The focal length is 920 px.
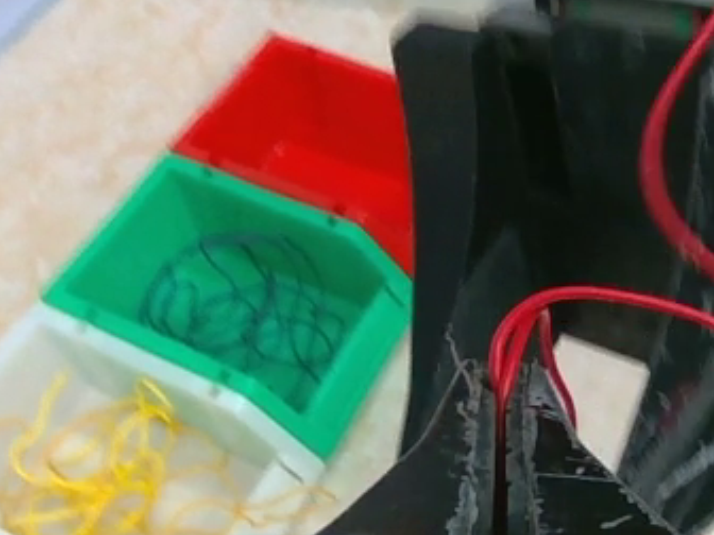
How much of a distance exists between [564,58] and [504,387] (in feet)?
0.26

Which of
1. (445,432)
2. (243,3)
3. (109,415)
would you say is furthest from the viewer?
(243,3)

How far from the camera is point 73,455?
56.6 centimetres

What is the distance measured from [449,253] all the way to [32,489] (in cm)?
42.0

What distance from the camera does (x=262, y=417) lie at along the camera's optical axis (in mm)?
499

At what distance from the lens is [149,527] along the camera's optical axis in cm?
53.8

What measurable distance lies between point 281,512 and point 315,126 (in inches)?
11.52

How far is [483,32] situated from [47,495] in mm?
446

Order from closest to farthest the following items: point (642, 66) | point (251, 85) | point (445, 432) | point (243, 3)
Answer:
point (445, 432) → point (642, 66) → point (251, 85) → point (243, 3)

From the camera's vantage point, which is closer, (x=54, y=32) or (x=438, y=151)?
(x=438, y=151)

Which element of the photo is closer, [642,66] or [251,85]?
[642,66]

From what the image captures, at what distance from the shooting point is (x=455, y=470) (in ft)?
0.32

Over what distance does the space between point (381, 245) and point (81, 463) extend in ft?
0.73

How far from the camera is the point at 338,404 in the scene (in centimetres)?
53.1

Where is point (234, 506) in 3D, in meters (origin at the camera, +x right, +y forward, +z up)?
(-0.066, 0.536, -0.135)

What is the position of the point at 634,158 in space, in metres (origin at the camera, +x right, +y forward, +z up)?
(0.058, 0.184, 0.023)

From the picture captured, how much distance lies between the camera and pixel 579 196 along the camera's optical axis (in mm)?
201

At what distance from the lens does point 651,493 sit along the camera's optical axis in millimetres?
177

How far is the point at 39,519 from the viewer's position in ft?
1.77

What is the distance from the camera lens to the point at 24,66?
2.552ft

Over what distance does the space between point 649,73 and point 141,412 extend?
452mm

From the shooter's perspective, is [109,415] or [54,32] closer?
[109,415]

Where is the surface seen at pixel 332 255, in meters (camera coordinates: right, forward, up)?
(-0.012, 0.569, 0.007)
